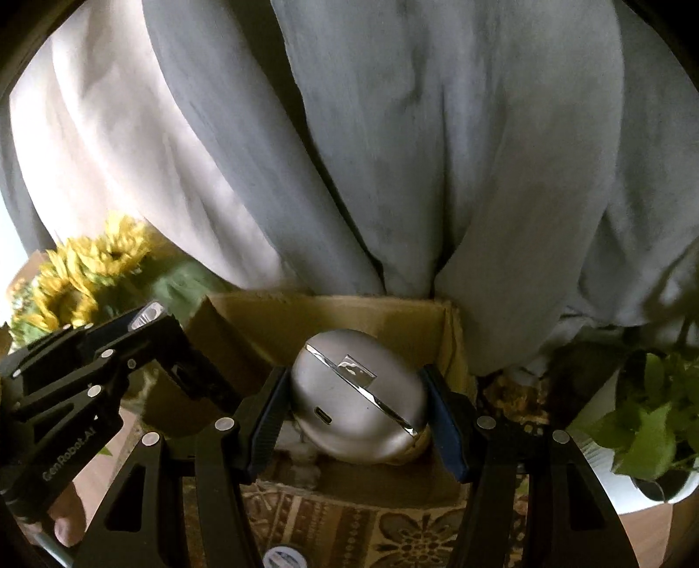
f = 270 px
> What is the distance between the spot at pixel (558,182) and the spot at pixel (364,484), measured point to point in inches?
11.0
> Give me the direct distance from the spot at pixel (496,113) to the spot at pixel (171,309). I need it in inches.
12.4
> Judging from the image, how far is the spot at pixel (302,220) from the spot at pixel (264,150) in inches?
2.2
